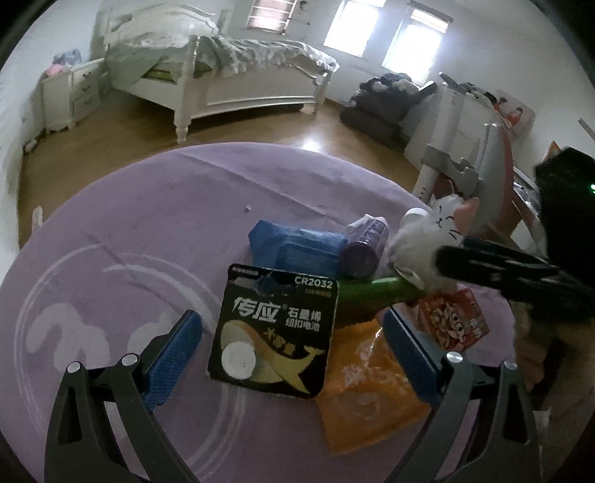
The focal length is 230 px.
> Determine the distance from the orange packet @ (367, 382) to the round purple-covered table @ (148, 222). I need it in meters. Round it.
0.17 m or so.
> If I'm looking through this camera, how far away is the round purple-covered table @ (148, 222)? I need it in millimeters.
Somewhere near 143 mm.
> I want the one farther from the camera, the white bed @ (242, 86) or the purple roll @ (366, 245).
The white bed lies farther out.
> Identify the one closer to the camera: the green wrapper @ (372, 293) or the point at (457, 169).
Closer: the green wrapper @ (372, 293)
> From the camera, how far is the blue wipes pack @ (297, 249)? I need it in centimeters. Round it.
14 cm, roughly.
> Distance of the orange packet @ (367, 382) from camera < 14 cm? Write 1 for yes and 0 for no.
1
